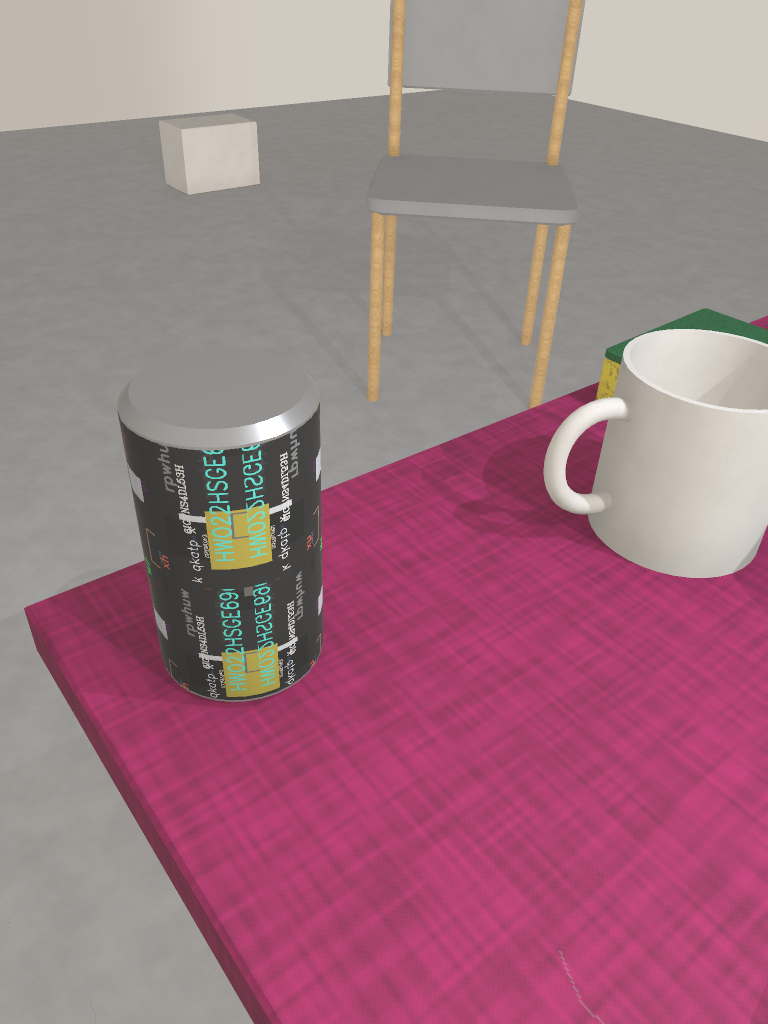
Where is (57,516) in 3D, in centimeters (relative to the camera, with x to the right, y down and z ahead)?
(-60.7, 0.8, 149.9)

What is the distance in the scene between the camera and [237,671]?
11.78 inches

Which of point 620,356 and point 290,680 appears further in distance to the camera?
point 620,356

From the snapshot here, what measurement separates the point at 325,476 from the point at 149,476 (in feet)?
4.543

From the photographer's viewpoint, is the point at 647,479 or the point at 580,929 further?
the point at 647,479

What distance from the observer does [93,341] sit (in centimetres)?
211.4

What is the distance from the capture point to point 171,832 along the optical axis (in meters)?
0.269

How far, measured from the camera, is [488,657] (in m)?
0.338

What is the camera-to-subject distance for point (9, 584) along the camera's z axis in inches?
52.91

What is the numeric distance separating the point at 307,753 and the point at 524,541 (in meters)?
0.163

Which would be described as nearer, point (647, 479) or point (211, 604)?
point (211, 604)

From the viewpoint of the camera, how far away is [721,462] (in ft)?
1.137

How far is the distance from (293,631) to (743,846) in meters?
0.172

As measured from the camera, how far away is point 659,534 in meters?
0.376

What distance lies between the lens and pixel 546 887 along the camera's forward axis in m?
0.258

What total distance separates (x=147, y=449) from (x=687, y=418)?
22.3 centimetres

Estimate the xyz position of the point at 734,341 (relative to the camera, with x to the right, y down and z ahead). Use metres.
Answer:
(0.172, -0.084, 0.396)

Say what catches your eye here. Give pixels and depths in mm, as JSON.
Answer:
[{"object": "mug", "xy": [677, 454], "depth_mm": 352}]
